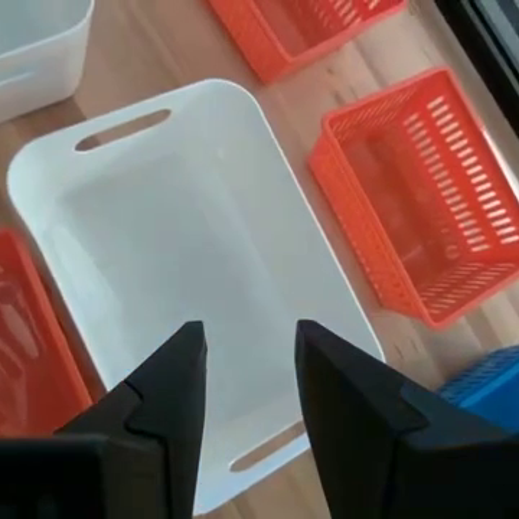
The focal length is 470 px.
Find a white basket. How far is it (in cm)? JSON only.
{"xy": [167, 216], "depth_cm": 32.0}
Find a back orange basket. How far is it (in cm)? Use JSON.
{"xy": [309, 23], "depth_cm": 36.7}
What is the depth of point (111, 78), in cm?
32.9
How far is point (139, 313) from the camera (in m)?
0.304
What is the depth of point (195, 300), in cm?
31.4
